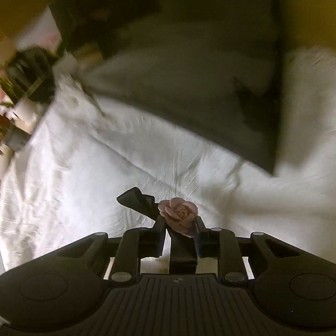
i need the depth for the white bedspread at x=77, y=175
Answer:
It's about 32.1 cm away.
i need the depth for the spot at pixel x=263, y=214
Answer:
It's about 20.1 cm away.
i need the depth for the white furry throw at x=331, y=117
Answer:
It's about 11.7 cm away.
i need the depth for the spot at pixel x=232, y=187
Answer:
It's about 23.0 cm away.
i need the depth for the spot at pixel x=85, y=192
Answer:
It's about 30.1 cm away.
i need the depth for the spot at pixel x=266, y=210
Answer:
It's about 20.2 cm away.
